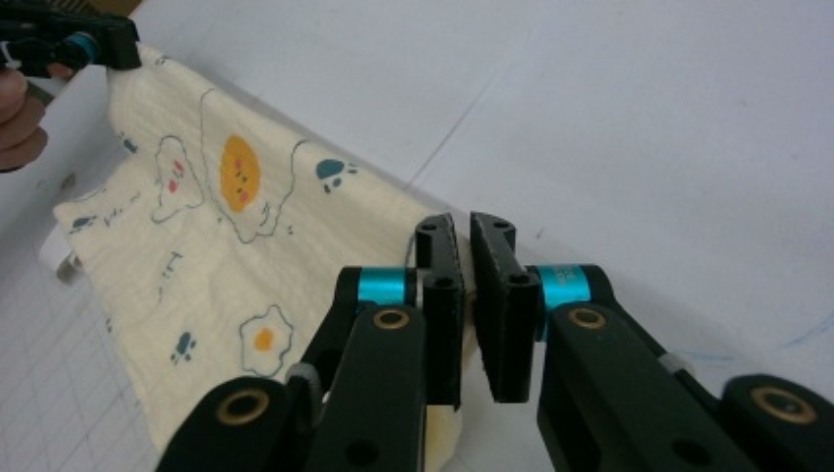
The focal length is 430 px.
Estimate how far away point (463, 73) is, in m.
0.193
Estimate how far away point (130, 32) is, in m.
0.243
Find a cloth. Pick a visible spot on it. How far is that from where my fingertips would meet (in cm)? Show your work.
Where the fingertips would meet: at (450, 260), depth ≈ 11.2 cm
Cloth: at (221, 229), depth ≈ 22.1 cm
Forward = object depth − fingertip depth = 22.1 − 11.2 = 10.9 cm
Right of the fingertips ≈ -11.0 cm
Down from the fingertips ≈ -1.0 cm
Distance = √(forward² + right² + down²) = √(10.9² + (-11.0)² + (-1.0)²) = 15.5 cm
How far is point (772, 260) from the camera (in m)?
0.112
